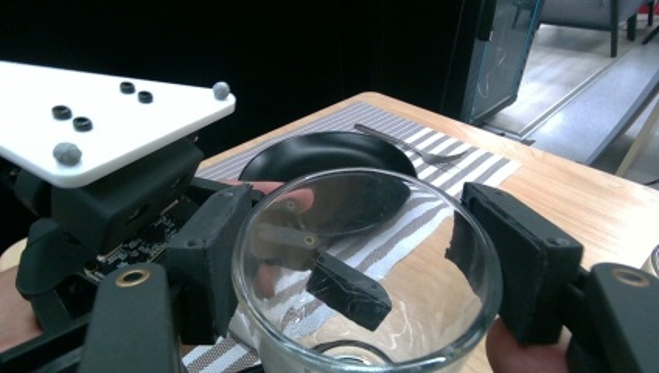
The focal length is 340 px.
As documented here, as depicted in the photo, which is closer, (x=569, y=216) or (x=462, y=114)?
(x=569, y=216)

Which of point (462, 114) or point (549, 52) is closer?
point (462, 114)

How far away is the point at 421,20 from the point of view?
4.426 feet

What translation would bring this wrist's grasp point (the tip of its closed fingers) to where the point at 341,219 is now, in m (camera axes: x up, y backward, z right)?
(-0.005, -0.005, -0.004)

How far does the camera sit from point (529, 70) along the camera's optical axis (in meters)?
2.43

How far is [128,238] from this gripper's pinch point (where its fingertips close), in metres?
0.09

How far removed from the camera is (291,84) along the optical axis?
1370mm

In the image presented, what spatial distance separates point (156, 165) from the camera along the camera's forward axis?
120 millimetres

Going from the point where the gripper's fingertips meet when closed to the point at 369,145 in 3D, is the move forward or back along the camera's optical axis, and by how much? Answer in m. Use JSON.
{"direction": "forward", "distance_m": 0.344}

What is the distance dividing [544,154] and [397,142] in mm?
198

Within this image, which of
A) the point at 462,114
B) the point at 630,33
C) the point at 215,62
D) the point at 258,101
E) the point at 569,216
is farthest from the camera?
the point at 630,33

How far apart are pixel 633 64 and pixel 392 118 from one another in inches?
112.73

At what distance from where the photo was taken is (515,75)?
1796mm

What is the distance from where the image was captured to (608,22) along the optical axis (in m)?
2.47

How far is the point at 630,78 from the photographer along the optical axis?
2.21m

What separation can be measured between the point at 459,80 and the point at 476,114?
14.10 inches

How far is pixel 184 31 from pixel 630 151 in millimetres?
1703

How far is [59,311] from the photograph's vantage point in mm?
109

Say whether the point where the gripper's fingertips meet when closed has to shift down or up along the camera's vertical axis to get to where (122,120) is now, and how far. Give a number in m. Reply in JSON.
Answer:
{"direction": "up", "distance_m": 0.028}

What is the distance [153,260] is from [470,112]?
1.67 m

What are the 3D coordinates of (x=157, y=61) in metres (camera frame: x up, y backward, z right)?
(0.375, -1.008, -0.512)

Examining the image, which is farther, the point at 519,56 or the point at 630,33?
the point at 630,33

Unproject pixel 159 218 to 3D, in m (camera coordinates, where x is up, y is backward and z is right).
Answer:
(-0.013, -0.141, -0.071)

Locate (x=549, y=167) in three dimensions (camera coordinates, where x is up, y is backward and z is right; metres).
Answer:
(0.025, -0.434, 0.286)

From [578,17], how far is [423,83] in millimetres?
1975

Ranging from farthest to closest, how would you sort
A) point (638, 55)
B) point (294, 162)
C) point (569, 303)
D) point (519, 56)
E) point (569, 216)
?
point (638, 55)
point (519, 56)
point (294, 162)
point (569, 216)
point (569, 303)

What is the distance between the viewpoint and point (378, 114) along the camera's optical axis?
0.58 metres
